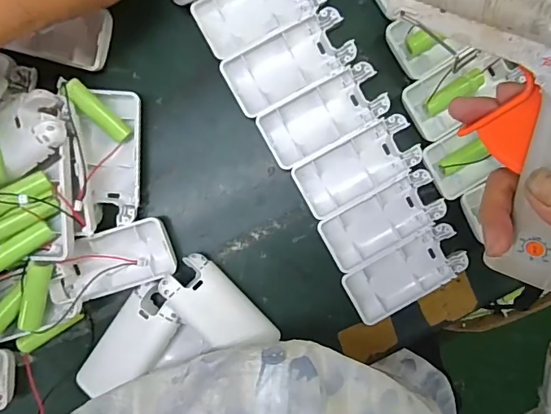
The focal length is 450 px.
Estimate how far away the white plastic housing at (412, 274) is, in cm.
35.8
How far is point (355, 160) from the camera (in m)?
0.342
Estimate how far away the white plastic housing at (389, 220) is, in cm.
35.3
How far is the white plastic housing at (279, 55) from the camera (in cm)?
33.5
